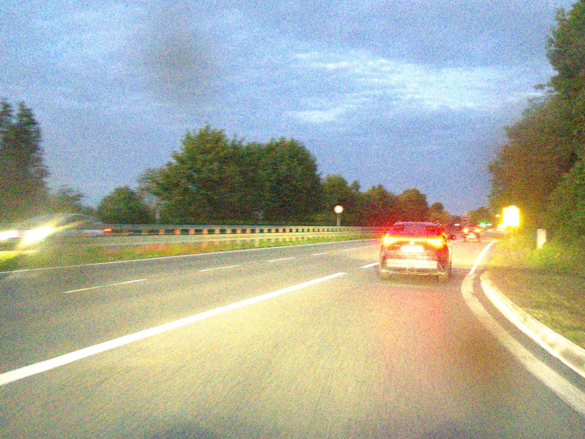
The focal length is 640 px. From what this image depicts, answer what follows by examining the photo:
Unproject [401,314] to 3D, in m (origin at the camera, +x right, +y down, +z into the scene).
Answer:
(1.81, 1.51, 10.59)

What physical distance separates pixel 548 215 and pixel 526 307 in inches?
685

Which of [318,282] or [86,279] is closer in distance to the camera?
[86,279]

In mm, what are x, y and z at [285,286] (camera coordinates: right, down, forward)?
(-161, 1445, 14484)

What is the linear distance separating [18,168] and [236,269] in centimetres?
3985

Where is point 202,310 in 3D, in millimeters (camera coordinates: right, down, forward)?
(-1461, 1414, 10503)

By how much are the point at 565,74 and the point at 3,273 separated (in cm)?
3066

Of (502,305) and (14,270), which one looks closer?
(502,305)

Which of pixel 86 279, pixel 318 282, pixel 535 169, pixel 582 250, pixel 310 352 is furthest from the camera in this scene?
pixel 535 169

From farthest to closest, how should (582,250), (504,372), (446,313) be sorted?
(582,250), (446,313), (504,372)

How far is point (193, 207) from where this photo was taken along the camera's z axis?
68.3 metres

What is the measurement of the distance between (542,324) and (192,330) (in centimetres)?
495

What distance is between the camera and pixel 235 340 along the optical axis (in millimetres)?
8109

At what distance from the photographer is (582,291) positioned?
14.1m

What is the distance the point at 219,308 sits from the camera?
1078 centimetres

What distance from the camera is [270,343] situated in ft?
25.5

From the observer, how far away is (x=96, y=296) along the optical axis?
1186 cm

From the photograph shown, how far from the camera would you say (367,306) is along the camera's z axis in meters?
11.5

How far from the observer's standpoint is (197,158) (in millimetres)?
68917

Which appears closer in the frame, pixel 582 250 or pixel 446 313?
pixel 446 313

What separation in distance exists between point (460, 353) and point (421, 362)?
749mm

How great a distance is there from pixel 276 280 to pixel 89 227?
833cm

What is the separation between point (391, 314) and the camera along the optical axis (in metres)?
10.5
